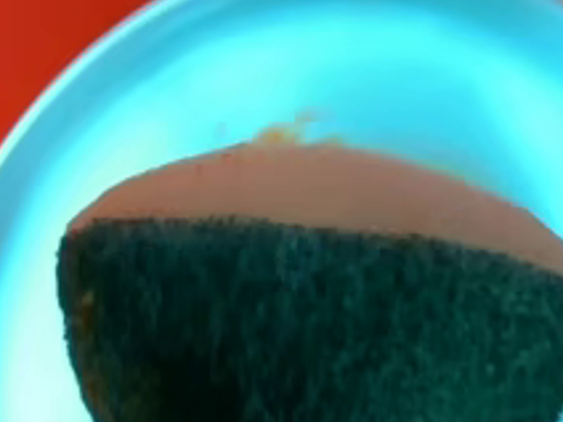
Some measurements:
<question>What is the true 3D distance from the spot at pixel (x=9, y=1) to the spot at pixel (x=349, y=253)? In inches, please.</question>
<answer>Straight line: 4.7 inches.</answer>
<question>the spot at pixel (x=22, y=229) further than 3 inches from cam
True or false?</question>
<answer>True</answer>
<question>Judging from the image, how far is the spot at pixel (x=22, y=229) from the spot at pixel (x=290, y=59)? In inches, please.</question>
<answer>About 2.5 inches, straight-line.</answer>
